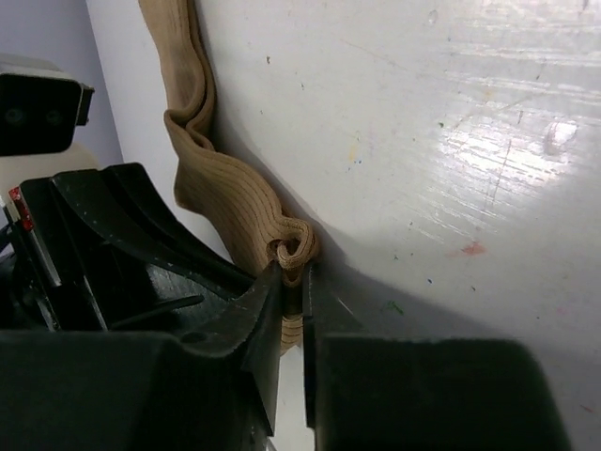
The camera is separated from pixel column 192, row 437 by 4.5cm.
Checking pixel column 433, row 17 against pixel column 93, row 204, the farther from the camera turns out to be pixel column 93, row 204.
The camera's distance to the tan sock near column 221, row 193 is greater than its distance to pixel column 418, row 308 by 6.7cm.
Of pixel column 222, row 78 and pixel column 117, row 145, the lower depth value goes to pixel column 222, row 78.
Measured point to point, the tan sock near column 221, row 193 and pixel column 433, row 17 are 12.2cm apart.
